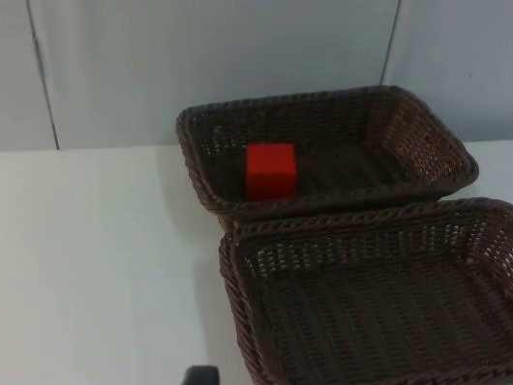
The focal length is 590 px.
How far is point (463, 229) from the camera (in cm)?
58.0
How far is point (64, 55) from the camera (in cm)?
65.4
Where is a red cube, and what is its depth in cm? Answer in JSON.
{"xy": [270, 162], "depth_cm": 61.2}
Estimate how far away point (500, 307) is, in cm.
54.8
